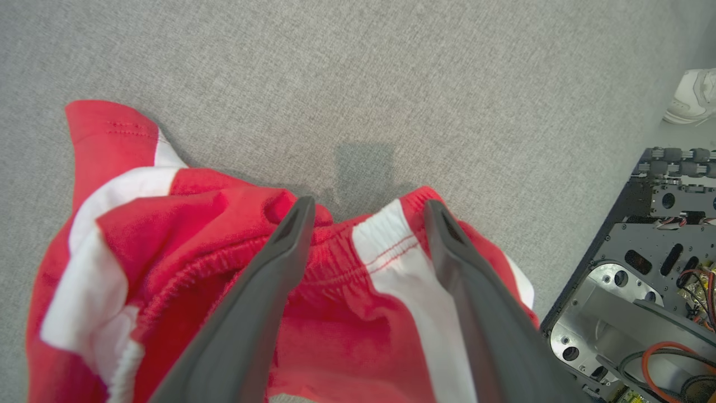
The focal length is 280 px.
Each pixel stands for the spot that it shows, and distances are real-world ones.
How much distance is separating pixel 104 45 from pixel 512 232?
0.879ft

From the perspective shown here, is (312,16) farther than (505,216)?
No

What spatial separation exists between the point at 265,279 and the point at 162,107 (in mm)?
133

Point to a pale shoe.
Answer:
(693, 95)

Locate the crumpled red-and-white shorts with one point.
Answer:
(335, 313)

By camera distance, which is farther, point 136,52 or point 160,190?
point 136,52

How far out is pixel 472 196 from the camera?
0.167m

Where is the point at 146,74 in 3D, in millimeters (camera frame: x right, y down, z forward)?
(-117, -66, 146)

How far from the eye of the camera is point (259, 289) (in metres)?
0.069

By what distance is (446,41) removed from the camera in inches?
6.11

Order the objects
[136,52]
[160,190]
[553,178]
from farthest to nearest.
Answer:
[553,178] > [136,52] > [160,190]

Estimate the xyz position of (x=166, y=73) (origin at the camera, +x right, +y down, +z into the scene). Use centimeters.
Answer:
(-10.5, -6.7, 14.7)

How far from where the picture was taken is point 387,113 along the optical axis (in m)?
0.156

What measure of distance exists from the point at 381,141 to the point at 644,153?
21.2 cm

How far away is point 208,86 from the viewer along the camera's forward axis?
14.8 centimetres

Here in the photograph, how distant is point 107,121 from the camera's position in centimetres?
12.7

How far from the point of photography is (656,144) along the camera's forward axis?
0.204 m

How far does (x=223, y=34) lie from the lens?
0.147m

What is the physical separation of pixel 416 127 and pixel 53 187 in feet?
0.701
